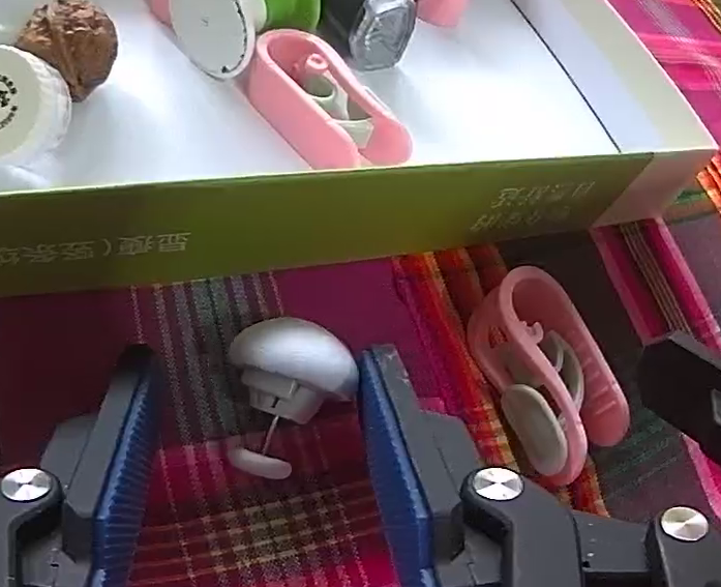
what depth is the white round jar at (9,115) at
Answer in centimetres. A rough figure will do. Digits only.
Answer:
12
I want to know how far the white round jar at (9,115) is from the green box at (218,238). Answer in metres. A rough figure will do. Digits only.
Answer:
0.05
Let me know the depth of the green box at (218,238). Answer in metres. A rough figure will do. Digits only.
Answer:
0.12
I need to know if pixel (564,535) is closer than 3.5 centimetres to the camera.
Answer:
no
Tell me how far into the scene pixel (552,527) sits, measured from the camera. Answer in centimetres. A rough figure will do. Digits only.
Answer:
8
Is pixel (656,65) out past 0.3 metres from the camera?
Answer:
no
